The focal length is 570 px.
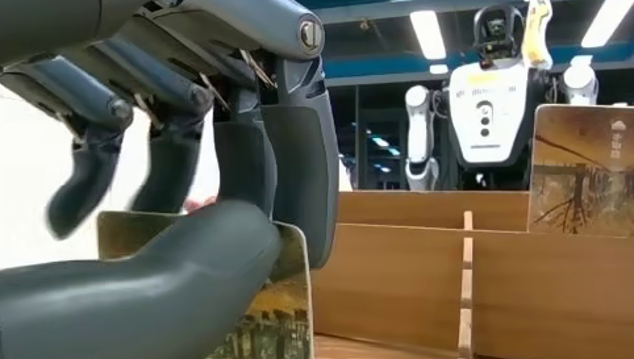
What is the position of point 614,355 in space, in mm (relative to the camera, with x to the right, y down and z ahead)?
(109, 65, 224)

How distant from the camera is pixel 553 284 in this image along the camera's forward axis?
0.232 meters

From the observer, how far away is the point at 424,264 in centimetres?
25.2

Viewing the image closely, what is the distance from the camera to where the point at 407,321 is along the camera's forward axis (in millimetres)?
255

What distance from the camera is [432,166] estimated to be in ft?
7.461

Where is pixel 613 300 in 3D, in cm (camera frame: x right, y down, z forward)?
(10.9, 4.4, 22.4)

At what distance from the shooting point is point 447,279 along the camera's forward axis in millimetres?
249

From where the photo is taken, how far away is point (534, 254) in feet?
0.769

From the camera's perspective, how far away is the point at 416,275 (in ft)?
0.831

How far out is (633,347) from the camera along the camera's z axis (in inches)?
8.72

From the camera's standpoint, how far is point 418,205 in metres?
0.278
